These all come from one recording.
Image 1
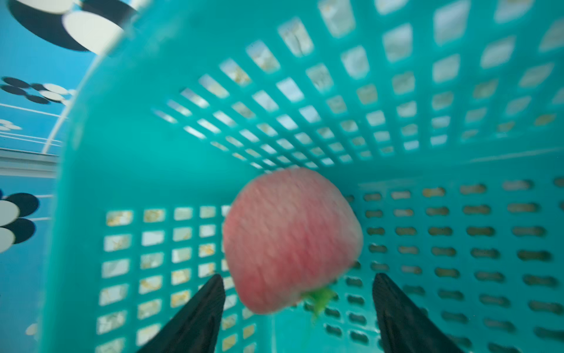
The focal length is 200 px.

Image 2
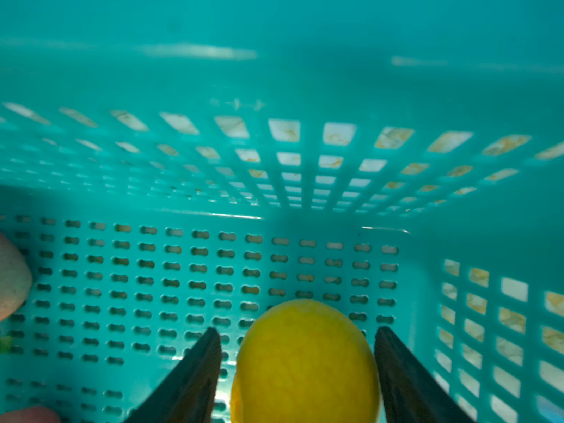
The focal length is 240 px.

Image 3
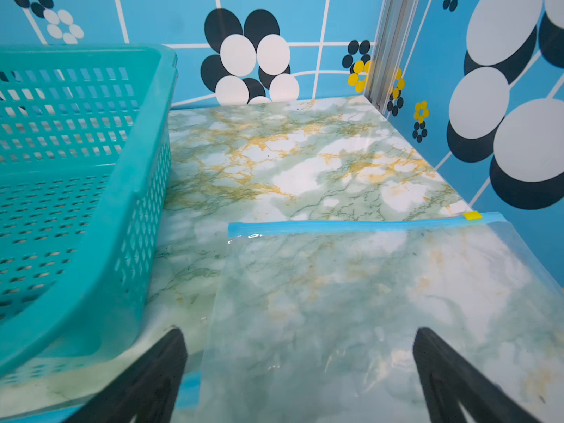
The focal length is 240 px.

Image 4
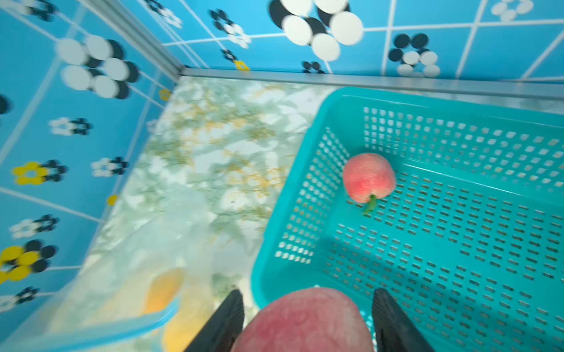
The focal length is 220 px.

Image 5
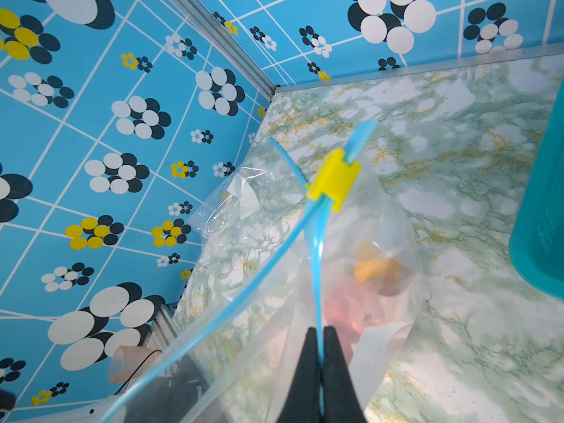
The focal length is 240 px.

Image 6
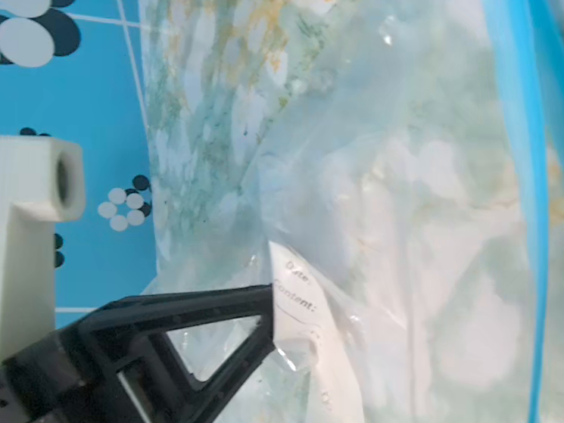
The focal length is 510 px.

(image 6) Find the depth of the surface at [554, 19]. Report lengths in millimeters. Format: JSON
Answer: {"answer_mm": 111}
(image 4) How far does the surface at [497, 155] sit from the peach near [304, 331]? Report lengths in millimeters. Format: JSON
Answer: {"answer_mm": 296}
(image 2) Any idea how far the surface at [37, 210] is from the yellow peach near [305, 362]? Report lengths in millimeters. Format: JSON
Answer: {"answer_mm": 174}
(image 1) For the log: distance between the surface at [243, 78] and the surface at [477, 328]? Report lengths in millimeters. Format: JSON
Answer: {"answer_mm": 144}
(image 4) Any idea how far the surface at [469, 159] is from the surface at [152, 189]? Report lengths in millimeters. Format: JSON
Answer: {"answer_mm": 581}
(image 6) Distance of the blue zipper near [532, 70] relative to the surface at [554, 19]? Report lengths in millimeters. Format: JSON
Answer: {"answer_mm": 12}
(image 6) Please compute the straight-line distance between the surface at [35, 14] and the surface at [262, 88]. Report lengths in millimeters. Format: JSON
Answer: {"answer_mm": 439}
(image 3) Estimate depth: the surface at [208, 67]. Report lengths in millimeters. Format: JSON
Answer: {"answer_mm": 378}
